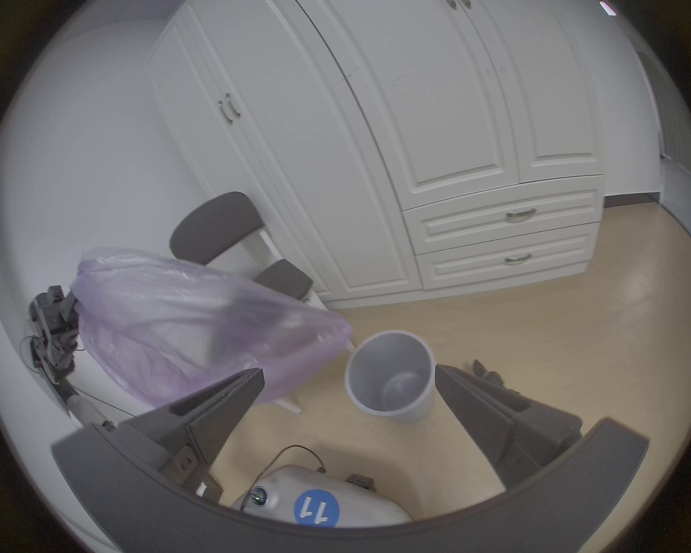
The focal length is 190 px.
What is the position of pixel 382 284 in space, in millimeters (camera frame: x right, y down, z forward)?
(162, 31, 821)

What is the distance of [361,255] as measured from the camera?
74.6 cm

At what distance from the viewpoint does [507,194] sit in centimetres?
43.0

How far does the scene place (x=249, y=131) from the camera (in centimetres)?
50.7

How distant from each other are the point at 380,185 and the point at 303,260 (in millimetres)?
485

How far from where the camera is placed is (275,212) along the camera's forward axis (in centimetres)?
71.6

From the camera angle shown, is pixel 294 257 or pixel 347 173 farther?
pixel 294 257

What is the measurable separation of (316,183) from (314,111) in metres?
0.234

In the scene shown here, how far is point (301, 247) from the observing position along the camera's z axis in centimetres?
80.4

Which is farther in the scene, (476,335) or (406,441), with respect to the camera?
(476,335)

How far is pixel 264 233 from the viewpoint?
742mm

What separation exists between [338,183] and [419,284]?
51.3 centimetres

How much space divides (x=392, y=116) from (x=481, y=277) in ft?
2.130

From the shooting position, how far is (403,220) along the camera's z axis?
23.72 inches

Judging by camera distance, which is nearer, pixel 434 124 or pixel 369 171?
pixel 434 124

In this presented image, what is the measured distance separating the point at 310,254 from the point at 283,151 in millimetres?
431

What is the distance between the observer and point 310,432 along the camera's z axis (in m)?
0.562

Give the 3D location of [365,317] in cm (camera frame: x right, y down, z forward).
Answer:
(10.0, 19.8, 91.7)

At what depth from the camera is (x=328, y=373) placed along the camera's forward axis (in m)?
0.744

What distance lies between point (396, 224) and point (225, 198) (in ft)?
2.172

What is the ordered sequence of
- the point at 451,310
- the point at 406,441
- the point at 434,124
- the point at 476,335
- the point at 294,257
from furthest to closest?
the point at 294,257 > the point at 451,310 > the point at 476,335 > the point at 406,441 > the point at 434,124

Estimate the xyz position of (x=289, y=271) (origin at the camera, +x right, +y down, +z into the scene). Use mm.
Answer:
(-189, -20, 618)

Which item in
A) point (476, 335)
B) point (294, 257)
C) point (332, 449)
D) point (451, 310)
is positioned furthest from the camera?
point (294, 257)
